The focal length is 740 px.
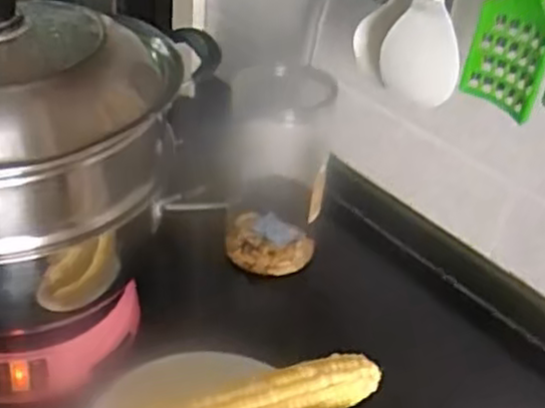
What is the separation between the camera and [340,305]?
2.758 ft

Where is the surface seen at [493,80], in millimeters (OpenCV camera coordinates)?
(168, -95, 588)

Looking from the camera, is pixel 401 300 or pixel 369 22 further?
pixel 401 300

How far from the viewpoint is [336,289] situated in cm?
84.3

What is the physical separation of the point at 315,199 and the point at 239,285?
0.168 metres

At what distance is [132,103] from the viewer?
0.519m

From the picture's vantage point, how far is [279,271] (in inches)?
30.32

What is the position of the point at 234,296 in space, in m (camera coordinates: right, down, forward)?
(-0.046, 0.109, 0.862)

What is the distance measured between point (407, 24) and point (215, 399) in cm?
33.1

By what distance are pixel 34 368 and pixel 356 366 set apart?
0.264 metres

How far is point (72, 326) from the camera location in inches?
22.79

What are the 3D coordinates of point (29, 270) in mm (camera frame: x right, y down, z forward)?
(-166, 45, 487)

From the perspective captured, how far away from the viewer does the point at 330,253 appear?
0.841m

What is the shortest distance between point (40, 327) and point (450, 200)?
16.96 inches

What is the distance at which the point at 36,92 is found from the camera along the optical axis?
477mm

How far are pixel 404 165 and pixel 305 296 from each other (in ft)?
0.619

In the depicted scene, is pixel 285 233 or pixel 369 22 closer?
pixel 369 22

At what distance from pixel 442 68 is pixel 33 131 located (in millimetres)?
320

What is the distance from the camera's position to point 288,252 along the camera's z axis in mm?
767

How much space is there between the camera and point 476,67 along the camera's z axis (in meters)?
0.590
